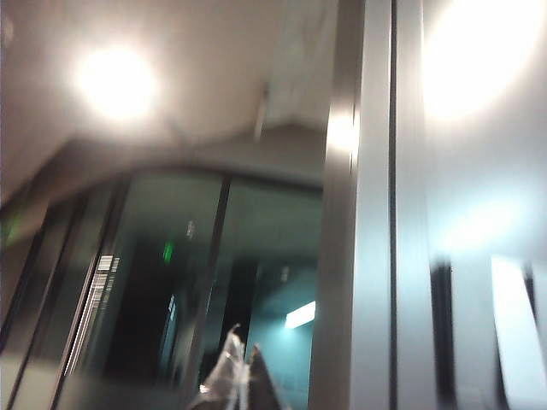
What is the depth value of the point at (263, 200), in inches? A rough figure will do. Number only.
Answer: 115
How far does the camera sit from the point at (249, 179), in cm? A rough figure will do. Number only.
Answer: 282
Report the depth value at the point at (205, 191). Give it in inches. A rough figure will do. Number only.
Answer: 116
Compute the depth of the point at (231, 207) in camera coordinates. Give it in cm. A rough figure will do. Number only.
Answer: 299
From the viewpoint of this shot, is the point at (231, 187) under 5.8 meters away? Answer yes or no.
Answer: yes
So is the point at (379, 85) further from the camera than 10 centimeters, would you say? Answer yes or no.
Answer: yes
